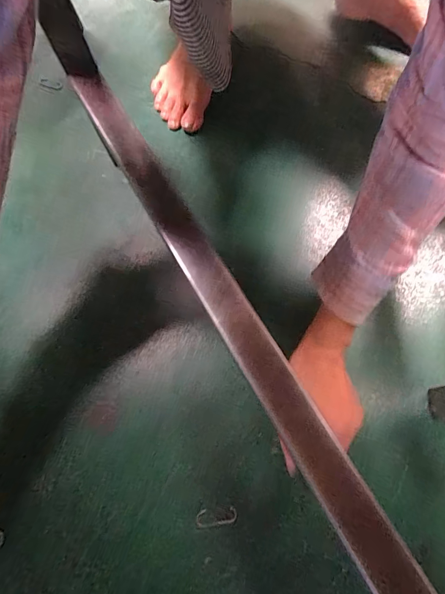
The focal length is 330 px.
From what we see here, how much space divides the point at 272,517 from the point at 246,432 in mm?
75

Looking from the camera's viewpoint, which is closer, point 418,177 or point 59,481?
point 418,177

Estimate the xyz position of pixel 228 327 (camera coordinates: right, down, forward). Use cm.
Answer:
(0.6, 2.1, 23.8)

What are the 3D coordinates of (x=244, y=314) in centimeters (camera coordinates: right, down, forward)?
(1.8, 1.2, 23.9)

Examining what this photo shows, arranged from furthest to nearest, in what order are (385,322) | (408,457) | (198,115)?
1. (198,115)
2. (385,322)
3. (408,457)

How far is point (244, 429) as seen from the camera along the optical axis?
1.105 ft

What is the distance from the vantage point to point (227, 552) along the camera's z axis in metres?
0.305

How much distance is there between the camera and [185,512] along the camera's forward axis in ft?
1.053

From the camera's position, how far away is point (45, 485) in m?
0.333

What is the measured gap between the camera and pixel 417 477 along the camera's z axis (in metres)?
0.306

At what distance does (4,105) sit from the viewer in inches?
7.72

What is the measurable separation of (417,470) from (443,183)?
0.263 metres

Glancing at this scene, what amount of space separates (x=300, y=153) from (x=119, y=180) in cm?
24.9

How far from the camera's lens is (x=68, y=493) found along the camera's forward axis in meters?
0.334

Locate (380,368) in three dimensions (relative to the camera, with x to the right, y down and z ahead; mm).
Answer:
(170, 75, 342)

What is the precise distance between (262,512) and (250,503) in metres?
0.013

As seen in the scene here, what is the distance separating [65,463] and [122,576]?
0.111m

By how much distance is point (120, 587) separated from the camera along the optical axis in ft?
1.038

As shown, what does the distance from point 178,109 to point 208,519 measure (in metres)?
0.481

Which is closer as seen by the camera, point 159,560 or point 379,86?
point 159,560

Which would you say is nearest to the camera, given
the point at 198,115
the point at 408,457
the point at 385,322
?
the point at 408,457

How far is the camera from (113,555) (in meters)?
0.323
